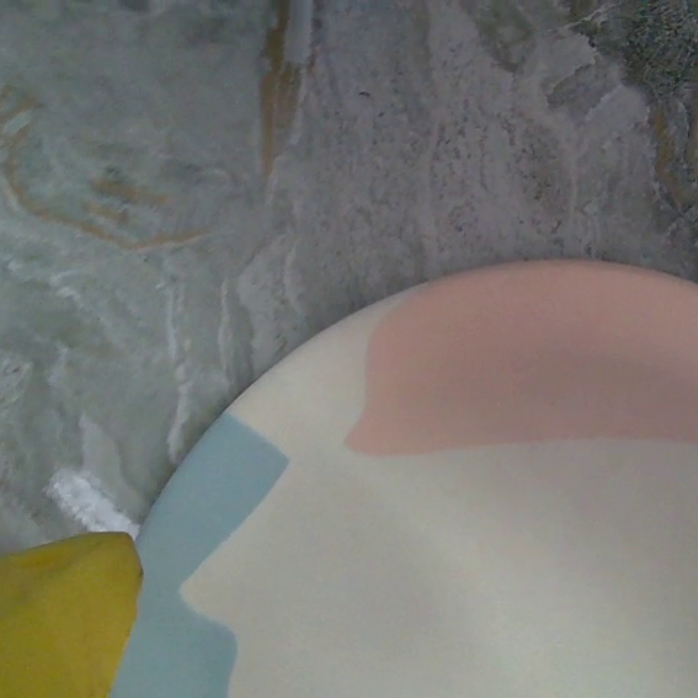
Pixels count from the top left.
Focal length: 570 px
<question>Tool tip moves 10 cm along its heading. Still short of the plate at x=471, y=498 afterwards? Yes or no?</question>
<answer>no</answer>
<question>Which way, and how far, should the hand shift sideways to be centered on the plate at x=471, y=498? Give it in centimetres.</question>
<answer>1.4 cm to the right</answer>
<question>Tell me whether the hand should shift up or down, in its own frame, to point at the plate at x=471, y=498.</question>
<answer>down</answer>
